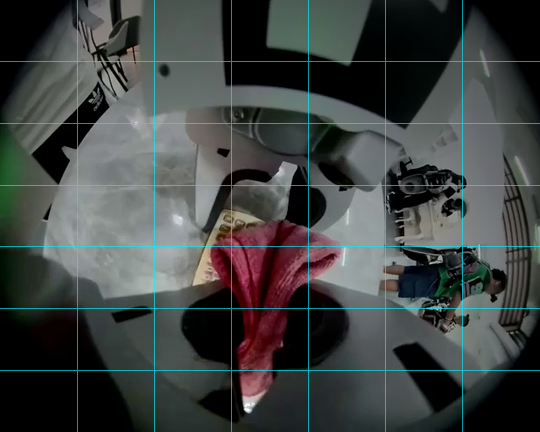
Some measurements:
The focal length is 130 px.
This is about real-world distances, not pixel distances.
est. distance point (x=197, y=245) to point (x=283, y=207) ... 12 centimetres.
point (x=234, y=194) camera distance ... 15 centimetres.
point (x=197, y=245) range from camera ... 13 centimetres.
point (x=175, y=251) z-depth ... 12 centimetres.
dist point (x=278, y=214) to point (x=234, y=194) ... 6 centimetres.
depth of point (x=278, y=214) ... 17 centimetres.
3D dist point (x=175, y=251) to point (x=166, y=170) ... 10 centimetres.
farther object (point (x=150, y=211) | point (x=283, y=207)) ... Point (x=283, y=207).
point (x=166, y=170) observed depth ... 13 centimetres.
